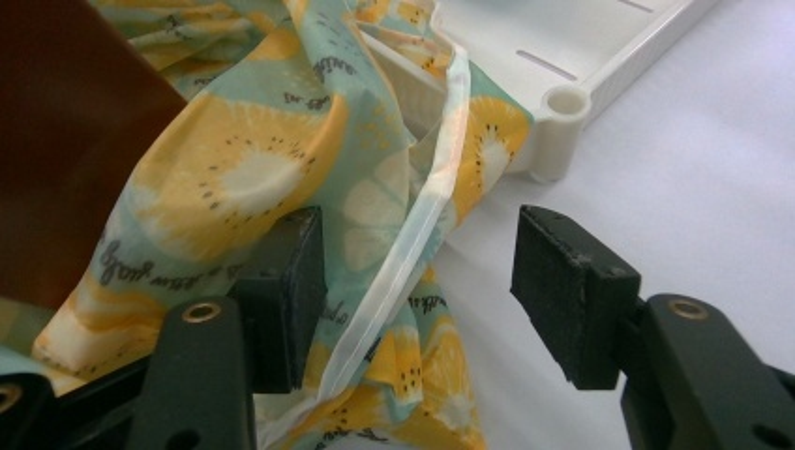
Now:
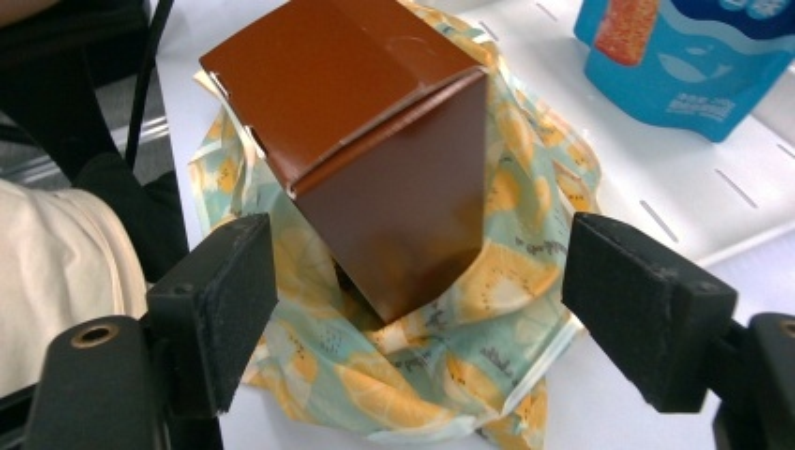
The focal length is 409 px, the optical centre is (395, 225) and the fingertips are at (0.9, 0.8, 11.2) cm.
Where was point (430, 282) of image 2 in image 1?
[95, 196]
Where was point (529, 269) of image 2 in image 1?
[308, 127]
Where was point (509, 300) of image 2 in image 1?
[260, 181]
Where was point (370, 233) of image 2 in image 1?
out of view
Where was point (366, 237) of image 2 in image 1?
out of view
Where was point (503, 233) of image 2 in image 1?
[252, 88]
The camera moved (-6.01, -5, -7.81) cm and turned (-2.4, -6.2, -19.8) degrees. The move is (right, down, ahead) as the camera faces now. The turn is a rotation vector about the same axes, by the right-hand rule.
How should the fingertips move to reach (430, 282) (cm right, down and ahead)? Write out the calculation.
In image 1: (95, 196)
Lens distortion: small
Without the rotation = (95, 196) rotated by (2.4, 6.2, 19.8) degrees = (183, 95)
Shift in x = 183 - 430 = -247 px
Pixels from centre = 183 - 395 = -212 px
Depth = (focal length · move right - pixels from centre · move ahead) / shift = (409 · (-6.01) - (-212) · (-7.81)) / (-247) = (-2458.09 - 1655.72) / (-247) = -4113.81 / (-247) = 16.7 cm
Right of the camera = (x - centre x) · depth / focal length = (430 - 395) · 16.7 / 409 = 1.4 cm
Down from the camera = (y - centre y) · depth / focal length = (282 - 225) · 16.7 / 409 = 2.3 cm
From the fingertips = (right, down, depth) - fingertips = (1.4, 2.3, 16.7) - (0.9, 0.8, 11.2) = (0.5, 1.5, 5.5) cm
Between the fingers? no
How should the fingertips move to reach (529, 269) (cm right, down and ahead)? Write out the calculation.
In image 1: (308, 127)
Lens distortion: small
Without the rotation = (308, 127) rotated by (2.4, 6.2, 19.8) degrees = (393, 94)
Shift in y = 94 - 269 = -175 px
Pixels from centre = 94 - 225 = -131 px
Depth = (focal length · move down - pixels from centre · move ahead) / shift = (409 · (-5) - (-131) · (-7.81)) / (-175) = (-2045 - 1023.11) / (-175) = -3068.11 / (-175) = 17.5 cm
Right of the camera = (x - centre x) · depth / focal length = (529 - 395) · 17.5 / 409 = 5.7 cm
Down from the camera = (y - centre y) · depth / focal length = (269 - 225) · 17.5 / 409 = 1.9 cm
From the fingertips = (right, down, depth) - fingertips = (5.7, 1.9, 17.5) - (0.9, 0.8, 11.2) = (4.8, 1.1, 6.3) cm
Between the fingers? no
